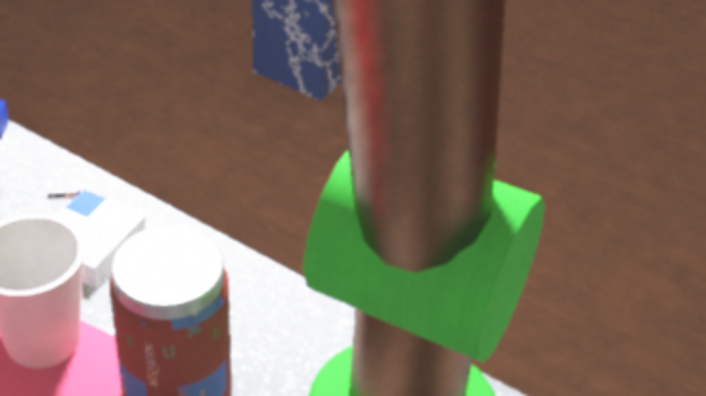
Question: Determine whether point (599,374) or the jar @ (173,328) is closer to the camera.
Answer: The jar @ (173,328).

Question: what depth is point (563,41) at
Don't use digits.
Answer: Two thousand eight hundred ninety-seven millimetres.

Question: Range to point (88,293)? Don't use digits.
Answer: Nine hundred thirty-one millimetres.

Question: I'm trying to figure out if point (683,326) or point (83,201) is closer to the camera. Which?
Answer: Point (83,201).

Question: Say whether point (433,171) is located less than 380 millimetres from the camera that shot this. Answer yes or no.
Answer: No.

